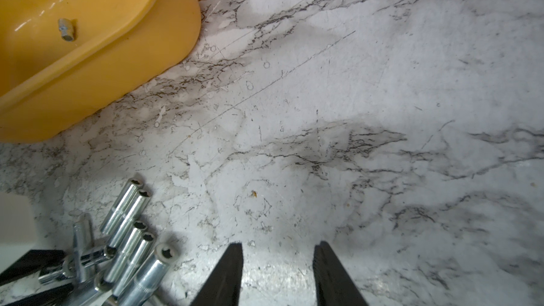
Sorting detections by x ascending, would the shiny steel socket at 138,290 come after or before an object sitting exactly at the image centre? before
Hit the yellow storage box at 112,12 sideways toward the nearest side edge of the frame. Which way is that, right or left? left
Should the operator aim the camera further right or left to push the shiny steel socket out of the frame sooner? right
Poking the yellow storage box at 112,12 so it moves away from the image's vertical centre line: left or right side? right
